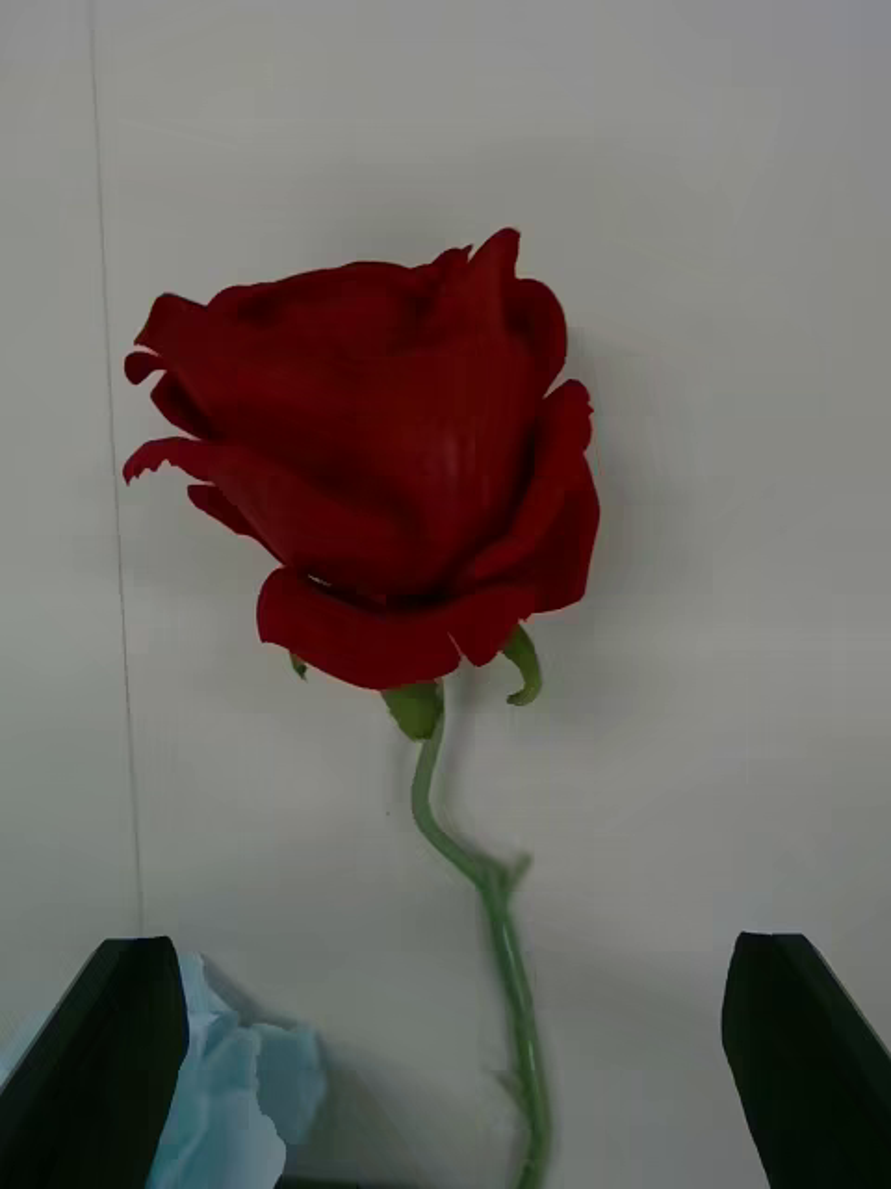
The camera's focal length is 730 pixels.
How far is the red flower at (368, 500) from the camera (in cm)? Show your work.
Real span ≈ 6.7 cm
Endpoints: (325, 272), (403, 683)
Span in pixels = √((403 − 325)² + (683 − 272)²) = 418 px
Distance = focal length × real span ÷ span in pixels = 730 × 6.7 ÷ 418 = 11.7 cm
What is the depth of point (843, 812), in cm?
16.7
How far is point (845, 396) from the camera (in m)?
0.155
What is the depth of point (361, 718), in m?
0.184
